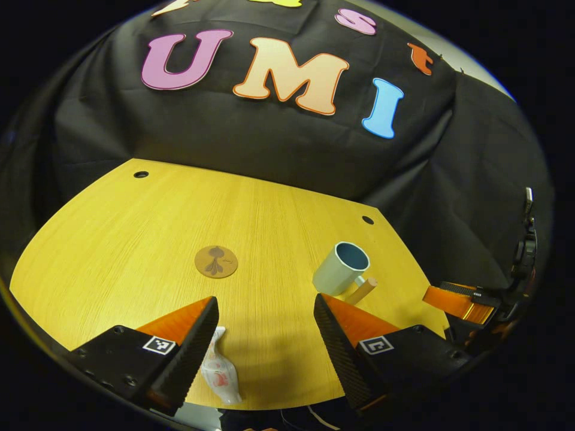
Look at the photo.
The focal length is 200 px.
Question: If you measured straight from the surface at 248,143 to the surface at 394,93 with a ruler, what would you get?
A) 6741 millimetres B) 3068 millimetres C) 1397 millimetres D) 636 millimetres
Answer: D)

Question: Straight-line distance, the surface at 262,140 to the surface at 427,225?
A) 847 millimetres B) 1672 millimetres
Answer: A)

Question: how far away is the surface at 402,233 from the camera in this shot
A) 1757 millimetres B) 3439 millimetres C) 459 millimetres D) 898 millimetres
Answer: D)

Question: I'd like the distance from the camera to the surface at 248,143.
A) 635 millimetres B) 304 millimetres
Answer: A)

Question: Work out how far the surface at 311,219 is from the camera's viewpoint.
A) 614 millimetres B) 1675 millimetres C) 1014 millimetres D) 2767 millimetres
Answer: A)

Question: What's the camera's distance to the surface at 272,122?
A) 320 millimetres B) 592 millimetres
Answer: B)

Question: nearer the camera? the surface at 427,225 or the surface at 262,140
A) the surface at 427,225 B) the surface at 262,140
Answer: B)

